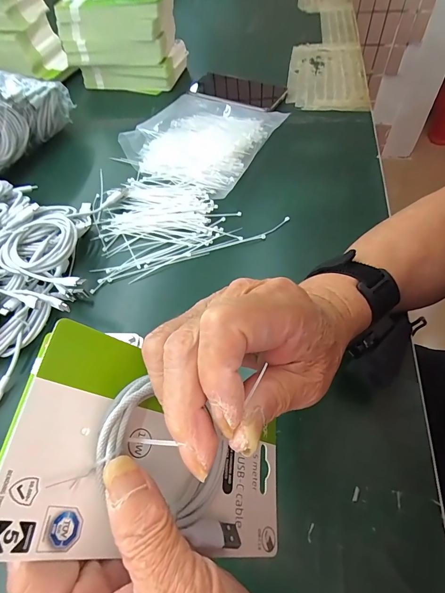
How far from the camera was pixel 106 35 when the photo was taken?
521 millimetres

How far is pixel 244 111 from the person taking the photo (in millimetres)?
514

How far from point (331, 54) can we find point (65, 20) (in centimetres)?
44.2

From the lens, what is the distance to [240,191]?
427 millimetres

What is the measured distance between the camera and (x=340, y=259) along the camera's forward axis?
0.856 ft

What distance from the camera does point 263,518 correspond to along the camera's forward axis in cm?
22.4

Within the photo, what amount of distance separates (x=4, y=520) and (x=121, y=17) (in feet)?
2.06

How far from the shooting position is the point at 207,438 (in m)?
0.14

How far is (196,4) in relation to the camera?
75.8 centimetres

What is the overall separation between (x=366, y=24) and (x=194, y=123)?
957 millimetres

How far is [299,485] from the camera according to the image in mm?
252

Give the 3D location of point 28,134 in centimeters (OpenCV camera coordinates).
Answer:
(-27.7, -23.2, 47.7)

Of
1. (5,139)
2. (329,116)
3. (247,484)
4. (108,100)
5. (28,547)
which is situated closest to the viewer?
(28,547)

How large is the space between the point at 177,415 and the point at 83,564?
0.259 feet

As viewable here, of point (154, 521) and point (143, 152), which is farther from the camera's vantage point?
point (143, 152)

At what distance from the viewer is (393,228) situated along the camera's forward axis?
11.50 inches

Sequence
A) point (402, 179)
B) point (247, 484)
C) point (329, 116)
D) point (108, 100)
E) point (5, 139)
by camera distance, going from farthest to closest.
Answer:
point (402, 179) → point (108, 100) → point (329, 116) → point (5, 139) → point (247, 484)

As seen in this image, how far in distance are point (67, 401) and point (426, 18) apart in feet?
5.02

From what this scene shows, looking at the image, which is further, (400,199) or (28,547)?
(400,199)

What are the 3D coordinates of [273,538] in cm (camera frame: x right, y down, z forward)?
(3.4, 16.1, 22.3)

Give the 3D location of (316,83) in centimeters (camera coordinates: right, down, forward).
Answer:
(15.6, -35.4, 55.5)

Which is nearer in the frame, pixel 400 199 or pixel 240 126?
pixel 240 126
